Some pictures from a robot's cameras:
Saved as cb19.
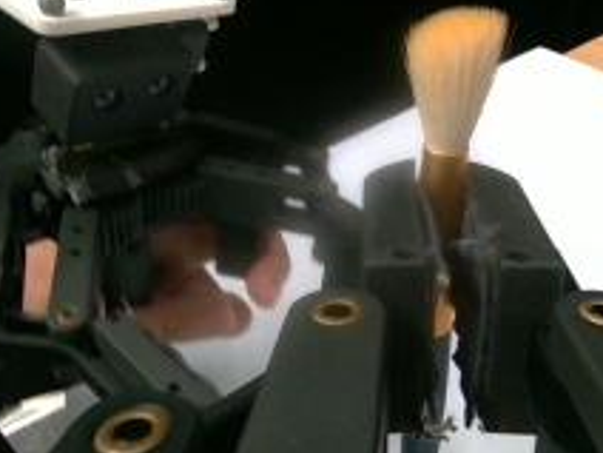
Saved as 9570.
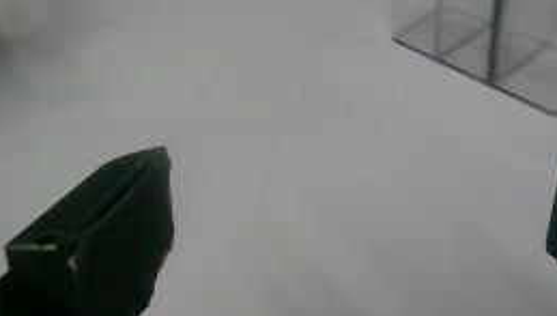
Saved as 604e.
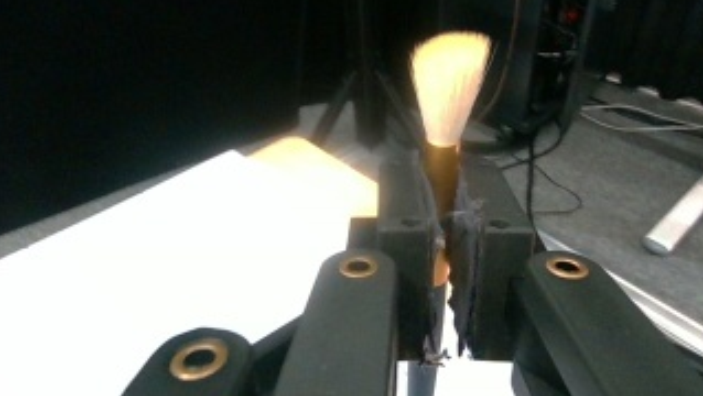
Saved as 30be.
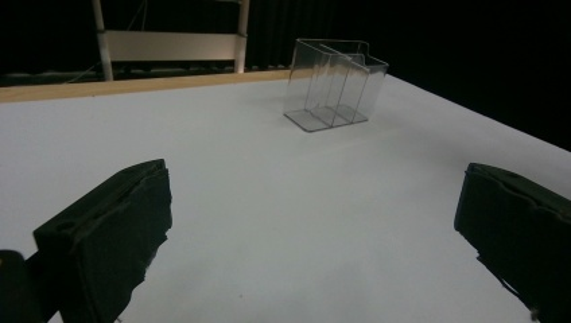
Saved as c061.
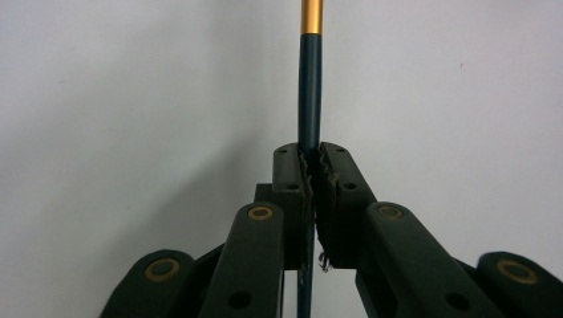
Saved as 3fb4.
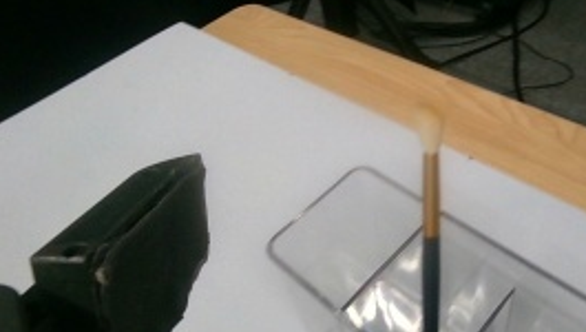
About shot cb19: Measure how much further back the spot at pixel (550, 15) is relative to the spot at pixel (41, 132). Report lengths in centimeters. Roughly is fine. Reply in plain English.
With the spot at pixel (41, 132) set to zero depth, the spot at pixel (550, 15) sits at 113 centimetres.

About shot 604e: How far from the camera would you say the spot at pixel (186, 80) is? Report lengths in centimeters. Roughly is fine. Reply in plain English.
The distance from the camera to the spot at pixel (186, 80) is 123 centimetres.

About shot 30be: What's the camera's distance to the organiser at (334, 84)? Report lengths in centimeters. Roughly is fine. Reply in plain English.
The distance from the camera to the organiser at (334, 84) is 36 centimetres.

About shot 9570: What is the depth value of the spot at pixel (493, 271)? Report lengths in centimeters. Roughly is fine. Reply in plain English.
Relative to the camera, the spot at pixel (493, 271) sits at a depth of 18 centimetres.

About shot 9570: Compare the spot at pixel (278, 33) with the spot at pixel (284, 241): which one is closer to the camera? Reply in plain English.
Between the spot at pixel (284, 241) and the spot at pixel (278, 33), the nearer to the camera turns out to be the spot at pixel (284, 241).

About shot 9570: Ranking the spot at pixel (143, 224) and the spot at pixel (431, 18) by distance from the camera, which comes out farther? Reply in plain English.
Of the spot at pixel (143, 224) and the spot at pixel (431, 18), the one sitting further away is the spot at pixel (431, 18).

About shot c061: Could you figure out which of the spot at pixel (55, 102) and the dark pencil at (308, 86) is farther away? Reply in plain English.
Between the spot at pixel (55, 102) and the dark pencil at (308, 86), the one lying at greater depth is the spot at pixel (55, 102).

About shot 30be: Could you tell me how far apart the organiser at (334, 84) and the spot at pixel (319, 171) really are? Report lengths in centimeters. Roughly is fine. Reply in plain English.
The distance of the organiser at (334, 84) from the spot at pixel (319, 171) is about 12 centimetres.

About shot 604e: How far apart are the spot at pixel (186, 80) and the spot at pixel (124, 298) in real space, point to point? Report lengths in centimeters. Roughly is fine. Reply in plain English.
The distance separating the spot at pixel (186, 80) and the spot at pixel (124, 298) is roughly 88 centimetres.

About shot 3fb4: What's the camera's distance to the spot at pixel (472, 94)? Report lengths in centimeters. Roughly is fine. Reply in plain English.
The distance between the camera and the spot at pixel (472, 94) comes out to 42 centimetres.

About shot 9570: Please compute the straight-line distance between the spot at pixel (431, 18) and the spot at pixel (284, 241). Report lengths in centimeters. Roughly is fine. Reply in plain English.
The distance from the spot at pixel (431, 18) to the spot at pixel (284, 241) is 16 centimetres.

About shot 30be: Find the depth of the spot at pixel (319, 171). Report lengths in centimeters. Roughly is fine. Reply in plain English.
Along the camera's viewing axis, the spot at pixel (319, 171) is 31 centimetres out.

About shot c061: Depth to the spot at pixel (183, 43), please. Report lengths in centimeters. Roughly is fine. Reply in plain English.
The distance from the camera to the spot at pixel (183, 43) is 13 centimetres.

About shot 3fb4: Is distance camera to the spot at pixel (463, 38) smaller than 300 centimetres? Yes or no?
yes

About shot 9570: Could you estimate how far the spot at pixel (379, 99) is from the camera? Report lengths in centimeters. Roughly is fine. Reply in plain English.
The distance between the lens and the spot at pixel (379, 99) is 27 centimetres.

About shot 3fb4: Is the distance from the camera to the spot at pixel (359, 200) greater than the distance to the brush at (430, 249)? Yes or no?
yes

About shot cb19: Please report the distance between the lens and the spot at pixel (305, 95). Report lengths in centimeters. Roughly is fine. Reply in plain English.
The spot at pixel (305, 95) appears at a camera distance of 120 centimetres.

